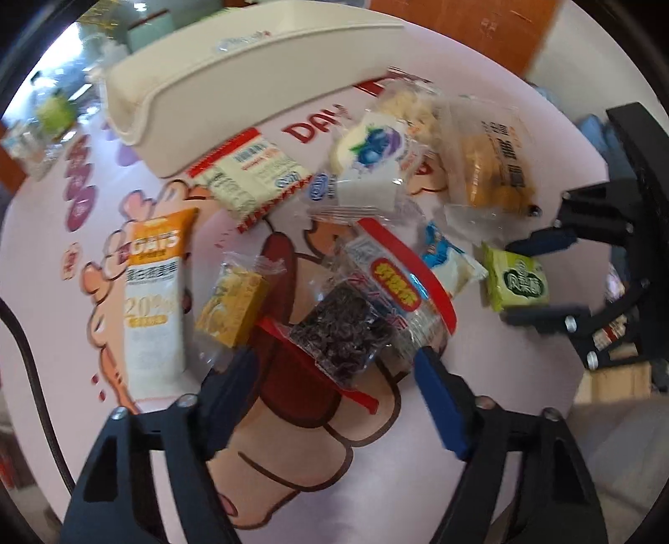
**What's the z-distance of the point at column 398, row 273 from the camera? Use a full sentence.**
The camera sees the point at column 398, row 273 at a depth of 130 mm.

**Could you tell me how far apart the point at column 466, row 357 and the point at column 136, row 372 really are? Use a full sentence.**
Between the point at column 466, row 357 and the point at column 136, row 372, the distance is 201 mm.

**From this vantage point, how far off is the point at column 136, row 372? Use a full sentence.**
The distance between the lens and the point at column 136, row 372 is 110 mm.

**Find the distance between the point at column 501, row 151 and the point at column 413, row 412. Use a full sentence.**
Measured in 3D, the distance from the point at column 501, row 151 to the point at column 413, row 412 is 183 mm.

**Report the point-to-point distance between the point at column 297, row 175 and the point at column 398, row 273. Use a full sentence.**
The distance from the point at column 297, row 175 to the point at column 398, row 273 is 95 mm.

